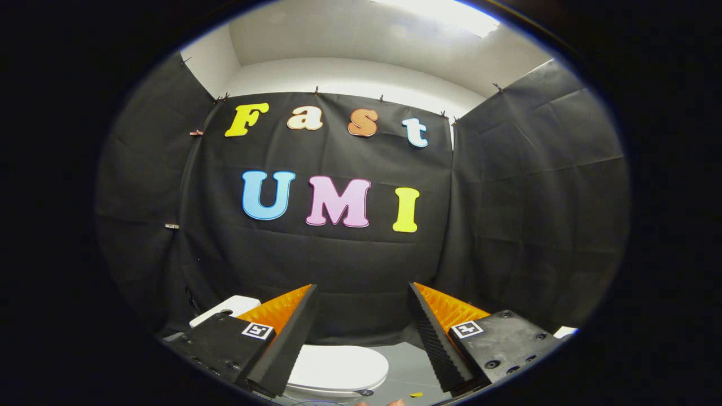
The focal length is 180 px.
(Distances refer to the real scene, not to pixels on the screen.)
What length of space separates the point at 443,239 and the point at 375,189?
609 millimetres

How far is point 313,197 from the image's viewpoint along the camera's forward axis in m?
1.012

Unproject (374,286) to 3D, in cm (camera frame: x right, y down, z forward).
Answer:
(5.4, 52.2, 102.9)

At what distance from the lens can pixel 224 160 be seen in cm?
89.2

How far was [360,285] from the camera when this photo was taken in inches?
39.70

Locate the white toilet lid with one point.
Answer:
(338, 367)

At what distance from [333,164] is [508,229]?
1.065 m

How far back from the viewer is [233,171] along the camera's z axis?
2.972 feet

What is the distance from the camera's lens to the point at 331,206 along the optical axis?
1.029 m

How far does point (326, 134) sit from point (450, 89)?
1657mm

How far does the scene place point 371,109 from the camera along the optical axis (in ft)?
3.823

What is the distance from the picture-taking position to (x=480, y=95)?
1.622m

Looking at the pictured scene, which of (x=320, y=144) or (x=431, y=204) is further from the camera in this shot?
(x=431, y=204)

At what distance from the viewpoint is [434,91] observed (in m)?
1.415

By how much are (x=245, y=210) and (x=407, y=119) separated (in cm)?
132.0

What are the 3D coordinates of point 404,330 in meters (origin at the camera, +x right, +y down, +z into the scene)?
(0.296, 1.033, 1.082)

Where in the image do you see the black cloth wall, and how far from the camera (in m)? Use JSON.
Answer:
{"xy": [361, 259], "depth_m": 1.027}

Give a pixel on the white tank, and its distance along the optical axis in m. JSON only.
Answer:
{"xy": [228, 304], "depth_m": 0.461}

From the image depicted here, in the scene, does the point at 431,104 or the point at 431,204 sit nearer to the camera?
the point at 431,204

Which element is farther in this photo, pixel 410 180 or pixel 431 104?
pixel 431 104
